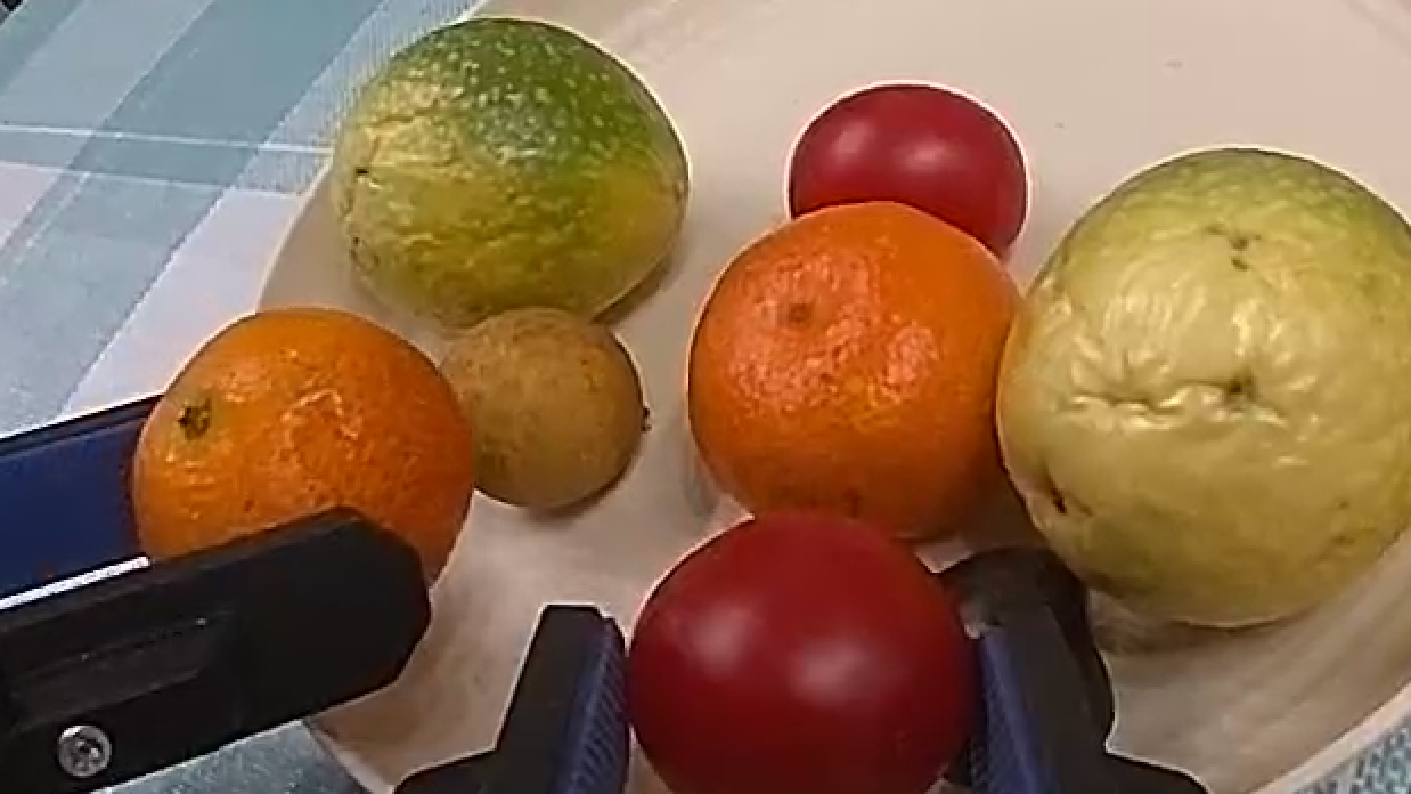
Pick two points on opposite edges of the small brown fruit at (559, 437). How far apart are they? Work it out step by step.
Real size ≈ 2.9 cm
Endpoints: (522, 309), (581, 510)
Size in pixels = √((581 − 522)² + (510 − 309)²) = 209 px
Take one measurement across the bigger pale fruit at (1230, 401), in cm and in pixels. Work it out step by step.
Real size ≈ 5.0 cm
Endpoints: (1189, 156), (1268, 627)
Size in pixels = √((1268 − 1189)² + (627 − 156)²) = 478 px
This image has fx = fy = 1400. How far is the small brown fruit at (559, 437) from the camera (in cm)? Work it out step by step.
Distance = focal length × real size / size in pixels = 1400 × 2.9 / 209 = 19.4 cm
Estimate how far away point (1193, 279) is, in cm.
13.3
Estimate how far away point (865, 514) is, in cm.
16.4
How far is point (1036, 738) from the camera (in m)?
0.099
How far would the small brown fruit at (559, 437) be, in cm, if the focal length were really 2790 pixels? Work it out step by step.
Distance = focal length × real size / size in pixels = 2790 × 2.9 / 209 = 38.7 cm
